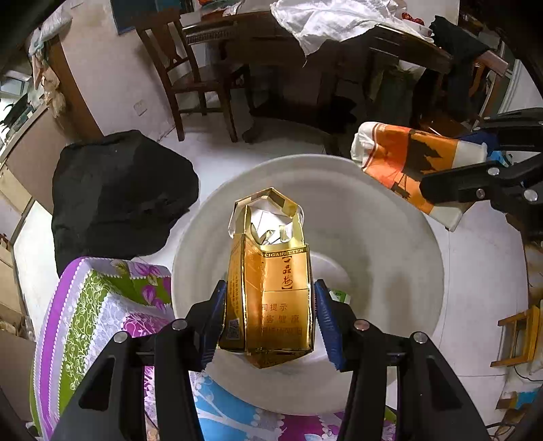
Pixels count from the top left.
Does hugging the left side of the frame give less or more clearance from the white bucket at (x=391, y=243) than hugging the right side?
more

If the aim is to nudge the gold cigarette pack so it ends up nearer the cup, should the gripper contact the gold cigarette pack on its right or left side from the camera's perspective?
left

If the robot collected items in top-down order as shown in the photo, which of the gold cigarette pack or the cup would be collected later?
the gold cigarette pack

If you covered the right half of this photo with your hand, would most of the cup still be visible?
no

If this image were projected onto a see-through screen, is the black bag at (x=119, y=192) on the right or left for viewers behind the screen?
right

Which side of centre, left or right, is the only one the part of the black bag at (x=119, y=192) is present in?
left

